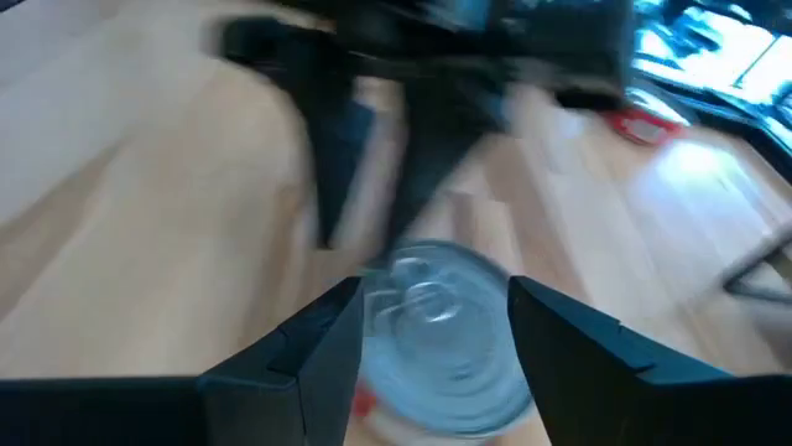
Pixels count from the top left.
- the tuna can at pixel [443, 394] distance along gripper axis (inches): 1.2
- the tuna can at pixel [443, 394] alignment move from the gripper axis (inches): 0.2 right; 2.5 down
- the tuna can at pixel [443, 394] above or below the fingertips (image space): below
